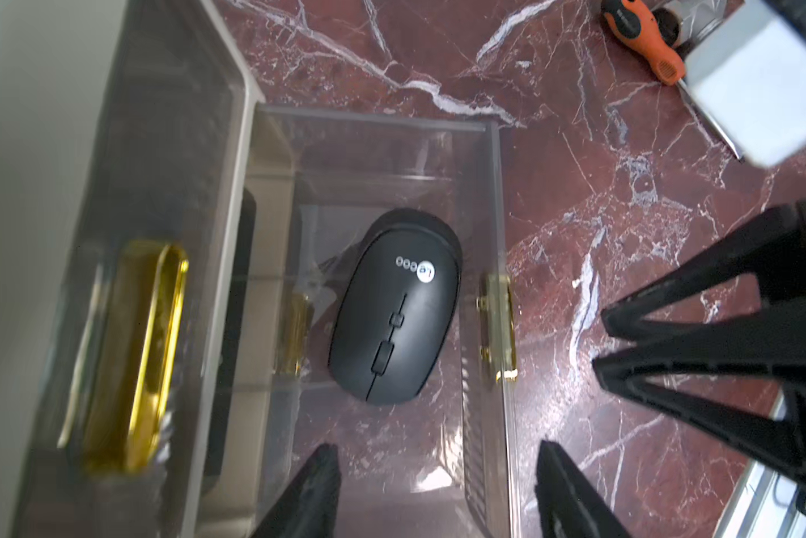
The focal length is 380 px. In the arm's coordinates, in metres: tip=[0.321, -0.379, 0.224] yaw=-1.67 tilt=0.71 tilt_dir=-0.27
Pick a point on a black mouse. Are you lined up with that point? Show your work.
Black mouse: pixel (397, 308)
Spot straight below the gripper: (407, 394)
Gap right in the image ≈ -0.006 m
Gap up in the image ≈ 0.041 m
Image right, in the arm's axes = (cos(yaw), sin(yaw)) = (cos(-1.67), sin(-1.67)) = (-0.099, -0.995)
Image up, in the arm's axes = (-sin(yaw), cos(yaw)) = (0.995, -0.099)
Move = gap right × image right + gap up × image up = -0.006 × (-0.099, -0.995) + 0.041 × (0.995, -0.099) = (0.041, 0.002) m
Target = tip + move = (0.321, -0.379) + (0.041, 0.002) = (0.362, -0.377) m
Length of the move = √(0.041² + 0.002²) = 0.041 m
Lined up (within 0.02 m)? 0.041 ≥ 0.02, so no
